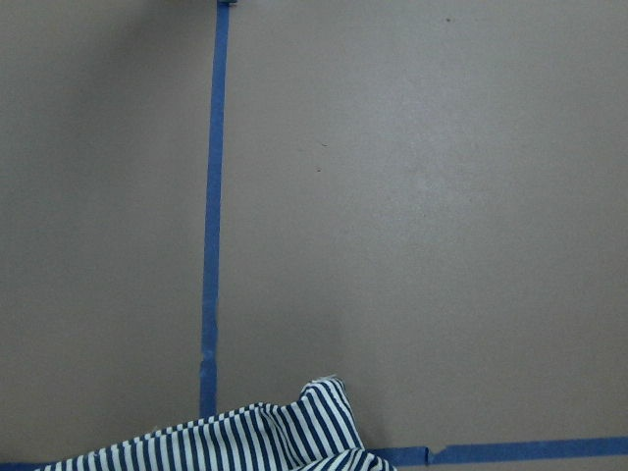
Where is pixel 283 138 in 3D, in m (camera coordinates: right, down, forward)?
(-0.024, -0.070, 0.334)

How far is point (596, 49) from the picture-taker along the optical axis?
0.368m

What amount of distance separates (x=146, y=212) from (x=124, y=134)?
67 mm

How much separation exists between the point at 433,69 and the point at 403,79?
0.087 feet

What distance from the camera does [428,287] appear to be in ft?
0.972

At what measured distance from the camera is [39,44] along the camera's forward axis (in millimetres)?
363

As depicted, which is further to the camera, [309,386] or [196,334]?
[196,334]

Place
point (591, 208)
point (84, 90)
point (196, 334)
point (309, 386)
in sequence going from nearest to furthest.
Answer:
point (309, 386) < point (196, 334) < point (591, 208) < point (84, 90)

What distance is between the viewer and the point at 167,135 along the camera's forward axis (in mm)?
334

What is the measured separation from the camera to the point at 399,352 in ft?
0.924

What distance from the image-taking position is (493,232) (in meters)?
0.310

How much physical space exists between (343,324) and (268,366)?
0.053 m

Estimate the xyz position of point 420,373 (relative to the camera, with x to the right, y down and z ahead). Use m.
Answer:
(0.064, 0.085, 0.277)

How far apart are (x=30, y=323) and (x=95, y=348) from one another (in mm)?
46

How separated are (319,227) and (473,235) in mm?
105

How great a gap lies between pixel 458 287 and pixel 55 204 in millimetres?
280

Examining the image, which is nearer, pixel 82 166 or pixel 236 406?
pixel 236 406

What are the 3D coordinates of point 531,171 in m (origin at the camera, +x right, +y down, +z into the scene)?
(0.156, -0.045, 0.327)

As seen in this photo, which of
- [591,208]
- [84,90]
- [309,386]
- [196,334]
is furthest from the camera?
[84,90]

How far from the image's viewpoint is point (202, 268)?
11.77 inches

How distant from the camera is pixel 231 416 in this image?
0.263m

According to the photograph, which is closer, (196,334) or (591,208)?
(196,334)

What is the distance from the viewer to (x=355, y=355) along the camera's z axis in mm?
281
